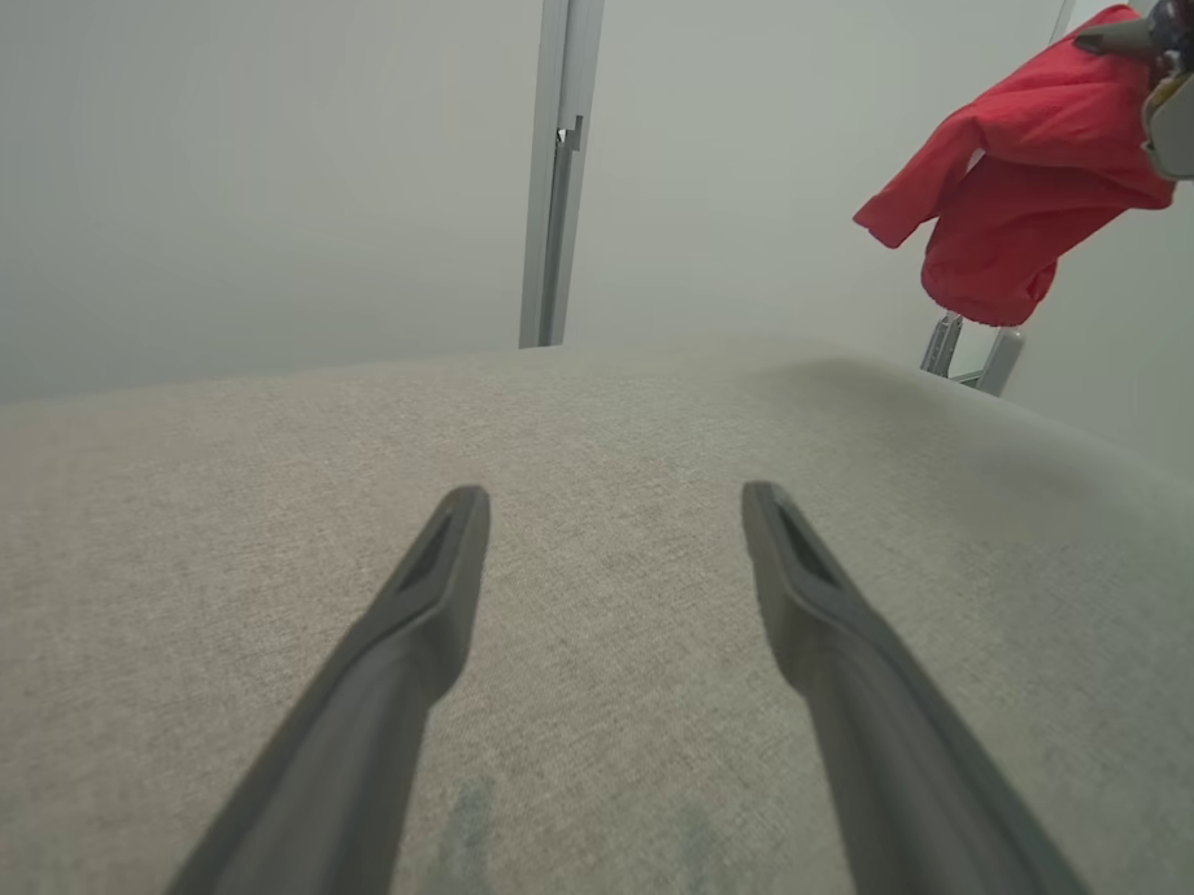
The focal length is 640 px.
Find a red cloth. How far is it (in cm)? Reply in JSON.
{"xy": [1055, 127], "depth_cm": 31.7}
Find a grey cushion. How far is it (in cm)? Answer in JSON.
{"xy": [91, 566], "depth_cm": 17.5}
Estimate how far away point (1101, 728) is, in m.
0.18
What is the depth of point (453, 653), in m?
0.08
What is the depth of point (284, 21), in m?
0.49
